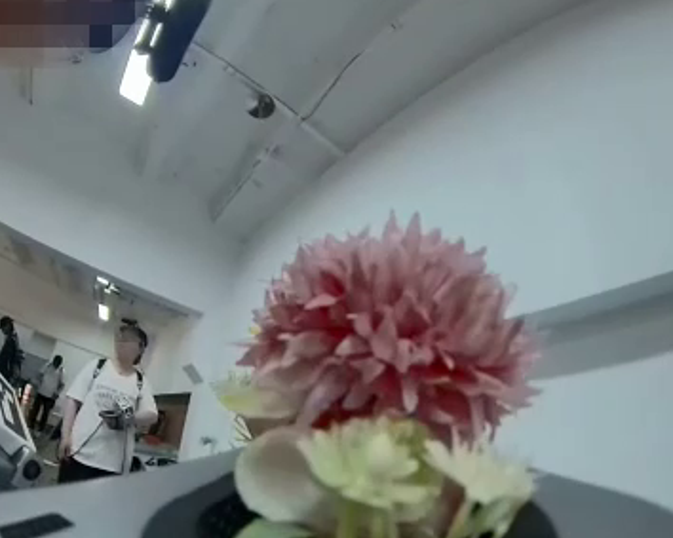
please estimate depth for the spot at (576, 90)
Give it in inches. The camera is 32.3 inches from the spot at (576, 90).
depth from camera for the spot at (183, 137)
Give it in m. Roughly 2.265 meters from the viewpoint.
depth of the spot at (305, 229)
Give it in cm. Somewhere near 204.3 centimeters.
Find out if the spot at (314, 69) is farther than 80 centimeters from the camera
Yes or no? yes
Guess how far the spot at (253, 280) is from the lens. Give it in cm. About 240.1 centimeters.
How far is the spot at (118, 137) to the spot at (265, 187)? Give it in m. It comes to 1.575 meters.
